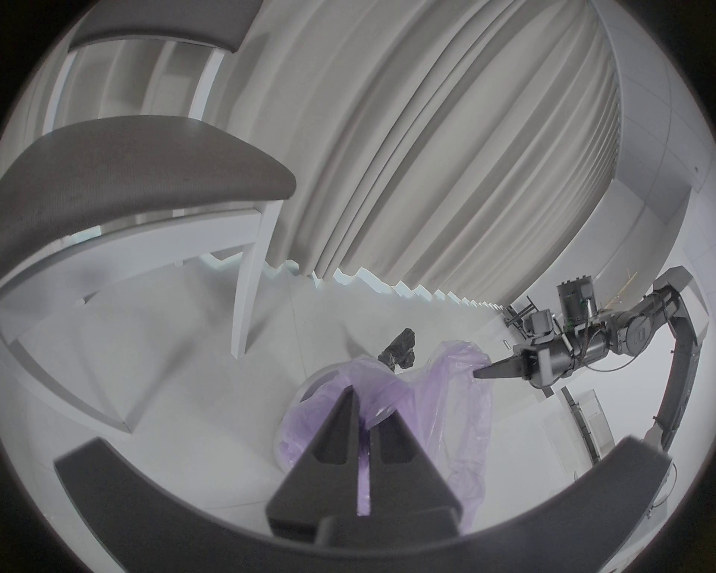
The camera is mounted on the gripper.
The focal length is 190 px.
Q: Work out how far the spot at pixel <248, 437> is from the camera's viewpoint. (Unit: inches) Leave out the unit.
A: 12.4
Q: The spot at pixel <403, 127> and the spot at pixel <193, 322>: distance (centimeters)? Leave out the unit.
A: 79.0
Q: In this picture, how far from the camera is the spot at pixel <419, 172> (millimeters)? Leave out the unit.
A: 624
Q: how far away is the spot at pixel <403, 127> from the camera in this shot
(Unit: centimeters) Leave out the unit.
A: 44.5
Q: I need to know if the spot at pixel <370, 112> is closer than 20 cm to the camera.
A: No
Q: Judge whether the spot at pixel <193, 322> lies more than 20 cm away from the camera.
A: Yes
